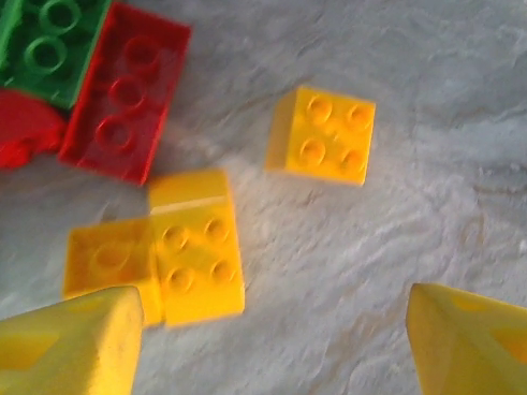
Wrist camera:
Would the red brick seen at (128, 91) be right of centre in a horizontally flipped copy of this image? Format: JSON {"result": "yes"}
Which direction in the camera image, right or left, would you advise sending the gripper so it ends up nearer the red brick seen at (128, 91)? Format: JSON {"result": "left"}
